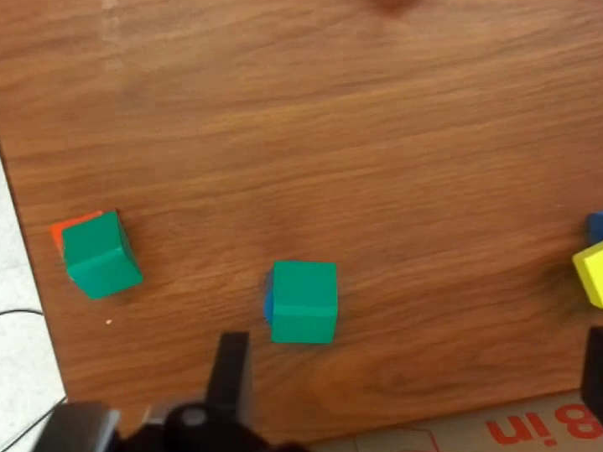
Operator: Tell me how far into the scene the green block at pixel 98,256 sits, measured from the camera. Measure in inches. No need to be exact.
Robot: About 11 in.
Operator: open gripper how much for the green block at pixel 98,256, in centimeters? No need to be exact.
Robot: About 3 cm.
